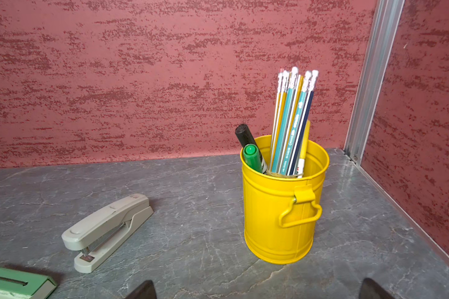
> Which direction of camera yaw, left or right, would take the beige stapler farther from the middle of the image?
right
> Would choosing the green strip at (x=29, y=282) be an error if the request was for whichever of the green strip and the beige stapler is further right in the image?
yes
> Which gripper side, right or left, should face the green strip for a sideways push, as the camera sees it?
left
